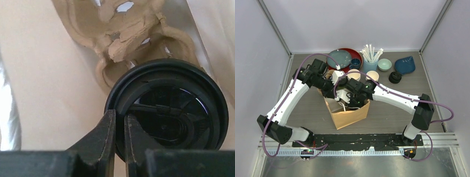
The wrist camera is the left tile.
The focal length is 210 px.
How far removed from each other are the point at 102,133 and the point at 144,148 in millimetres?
25

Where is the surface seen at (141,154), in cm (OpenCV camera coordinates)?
(0.8, 2.4, 7.6)

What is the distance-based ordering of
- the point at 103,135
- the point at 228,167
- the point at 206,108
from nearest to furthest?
the point at 228,167 → the point at 103,135 → the point at 206,108

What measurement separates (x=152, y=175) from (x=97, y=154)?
0.139ft

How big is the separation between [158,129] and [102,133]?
2.15 inches

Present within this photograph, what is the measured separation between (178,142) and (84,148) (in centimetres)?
8.3

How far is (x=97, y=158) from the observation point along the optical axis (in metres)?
0.070

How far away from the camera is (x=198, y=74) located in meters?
0.143

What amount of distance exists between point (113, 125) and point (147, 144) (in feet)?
0.117

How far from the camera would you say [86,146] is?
3.32 inches

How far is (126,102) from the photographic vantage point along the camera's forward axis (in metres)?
0.136

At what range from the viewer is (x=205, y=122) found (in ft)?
0.460

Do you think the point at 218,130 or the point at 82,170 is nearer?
the point at 82,170

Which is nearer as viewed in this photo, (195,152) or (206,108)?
(195,152)

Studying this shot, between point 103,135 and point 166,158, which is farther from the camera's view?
point 103,135

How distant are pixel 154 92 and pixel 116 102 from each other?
0.027 meters

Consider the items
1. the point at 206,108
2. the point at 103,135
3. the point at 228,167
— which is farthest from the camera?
the point at 206,108

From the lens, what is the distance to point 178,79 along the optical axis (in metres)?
0.138

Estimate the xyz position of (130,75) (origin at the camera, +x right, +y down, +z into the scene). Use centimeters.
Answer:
(0.9, -0.9, 14.3)

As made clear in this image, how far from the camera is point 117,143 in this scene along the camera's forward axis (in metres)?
0.142

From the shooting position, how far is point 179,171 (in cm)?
3.2

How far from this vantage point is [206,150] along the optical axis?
3.4 centimetres

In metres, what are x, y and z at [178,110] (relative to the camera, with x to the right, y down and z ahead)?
(0.040, 0.015, 0.139)
